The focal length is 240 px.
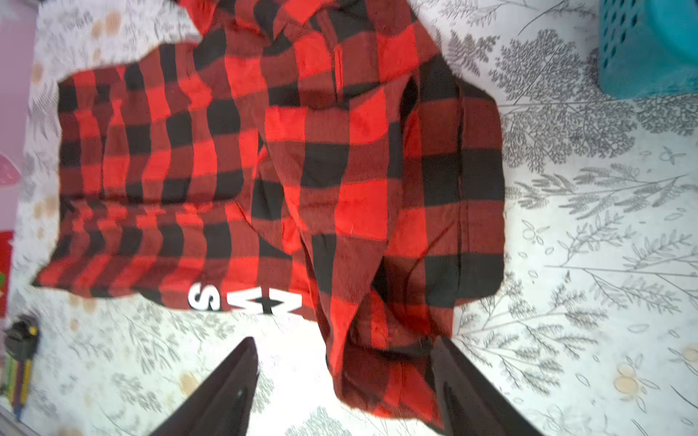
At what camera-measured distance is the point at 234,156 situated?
29.1 cm

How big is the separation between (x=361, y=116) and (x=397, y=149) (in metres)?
0.052

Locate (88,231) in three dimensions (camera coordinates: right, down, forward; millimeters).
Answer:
(-378, 26, 360)

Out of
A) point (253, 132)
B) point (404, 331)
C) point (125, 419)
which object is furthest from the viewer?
point (125, 419)

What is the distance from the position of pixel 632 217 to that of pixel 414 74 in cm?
19.2

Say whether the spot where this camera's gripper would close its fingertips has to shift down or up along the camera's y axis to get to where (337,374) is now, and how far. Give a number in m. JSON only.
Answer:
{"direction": "down", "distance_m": 0.048}

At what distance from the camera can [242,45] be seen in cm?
27.5

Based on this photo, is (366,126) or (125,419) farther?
(125,419)

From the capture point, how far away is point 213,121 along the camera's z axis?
0.981 feet

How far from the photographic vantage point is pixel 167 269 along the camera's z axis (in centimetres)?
29.4

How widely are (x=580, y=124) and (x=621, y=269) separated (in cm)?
10.4

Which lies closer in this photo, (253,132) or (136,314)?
(253,132)

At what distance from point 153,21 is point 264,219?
1.140ft

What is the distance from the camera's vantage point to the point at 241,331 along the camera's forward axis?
28.5cm

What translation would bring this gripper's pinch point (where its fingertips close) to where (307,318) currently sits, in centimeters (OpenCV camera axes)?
(-3.8, 5.1, 15.6)

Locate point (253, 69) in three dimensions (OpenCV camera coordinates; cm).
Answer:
(-10.2, -14.9, 27.2)

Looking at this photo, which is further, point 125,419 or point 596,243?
point 125,419

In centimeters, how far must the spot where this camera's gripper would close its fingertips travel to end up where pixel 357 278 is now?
6.9

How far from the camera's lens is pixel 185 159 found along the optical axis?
0.316 m

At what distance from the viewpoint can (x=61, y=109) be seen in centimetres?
38.4

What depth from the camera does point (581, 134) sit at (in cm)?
18.9

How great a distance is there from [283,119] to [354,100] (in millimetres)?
66

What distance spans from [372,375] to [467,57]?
0.258m

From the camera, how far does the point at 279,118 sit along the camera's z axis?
0.221m

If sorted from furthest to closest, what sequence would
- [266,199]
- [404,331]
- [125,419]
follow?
[125,419]
[266,199]
[404,331]

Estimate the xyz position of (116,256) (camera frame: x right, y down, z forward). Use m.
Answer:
(-0.311, 0.056, 0.332)

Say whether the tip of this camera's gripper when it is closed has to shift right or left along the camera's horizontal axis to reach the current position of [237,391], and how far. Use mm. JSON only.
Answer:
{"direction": "left", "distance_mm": 33}
